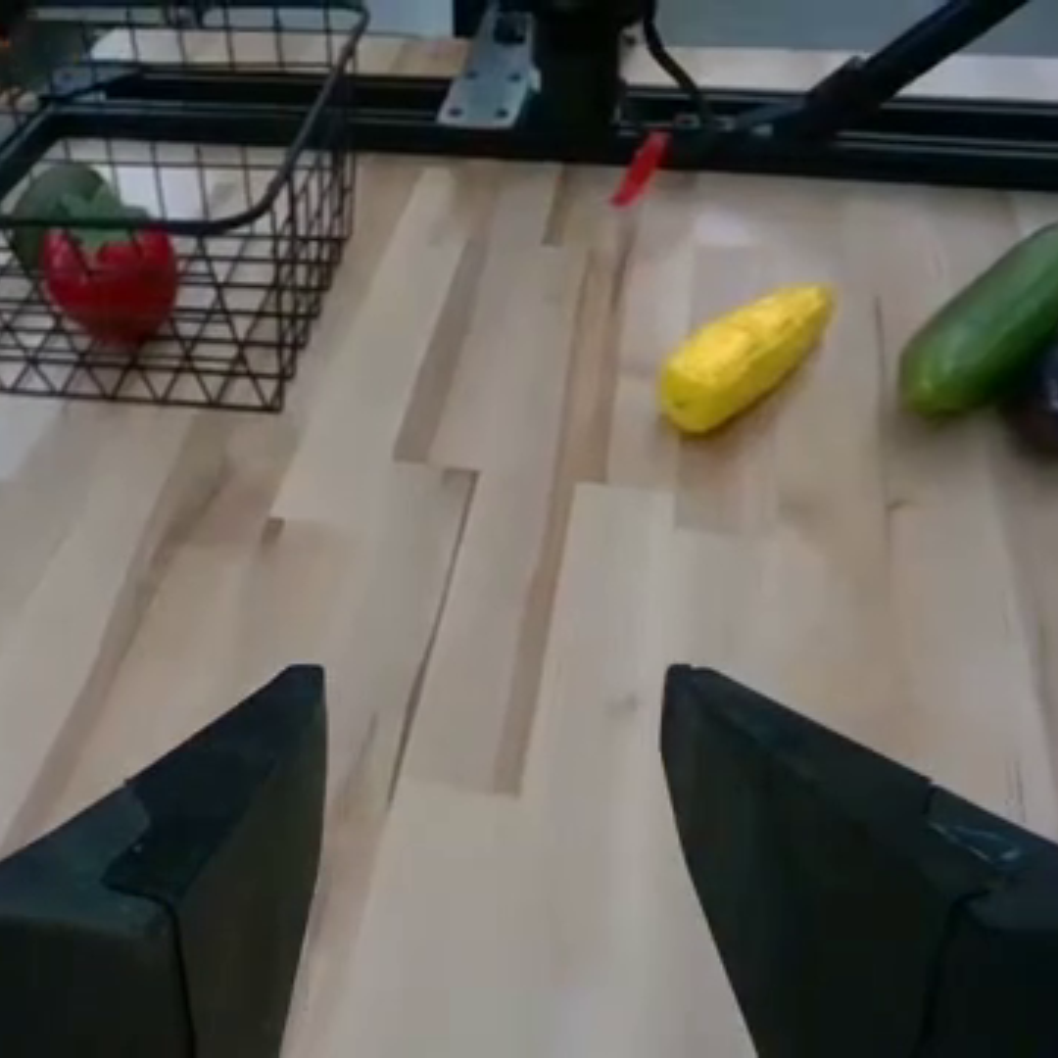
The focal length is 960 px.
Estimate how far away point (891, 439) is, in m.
0.432
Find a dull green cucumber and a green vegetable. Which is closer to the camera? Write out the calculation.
Dull green cucumber: at (980, 342), depth ≈ 42.1 cm
Green vegetable: at (66, 180), depth ≈ 53.7 cm
Comparison: 42.1 < 53.7
Answer: dull green cucumber
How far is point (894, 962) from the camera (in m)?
0.063
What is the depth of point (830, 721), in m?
0.344
